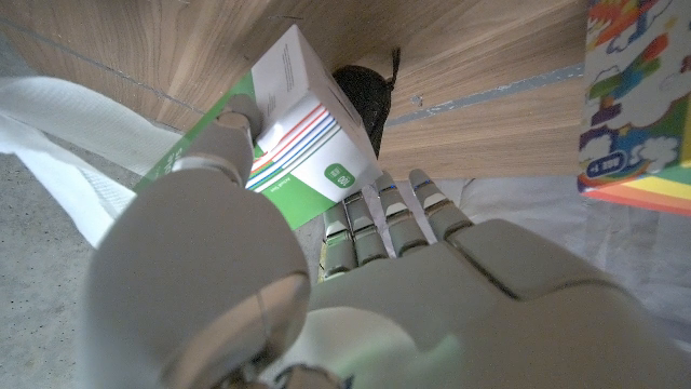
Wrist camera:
Is it the point at (388, 75) or the box seen at (285, 130) that's farther from the camera?
The point at (388, 75), by depth.
which of the point at (217, 91) and the point at (297, 37) does the camera see from farther away
The point at (217, 91) is the farther one.
Which one is closer to the lens, the point at (504, 89) or the point at (351, 136), in this image?
It looks like the point at (351, 136) is nearer.
I want to know how far the point at (377, 78) is from the camera. Use centimetres.
Roughly 27.1 centimeters.
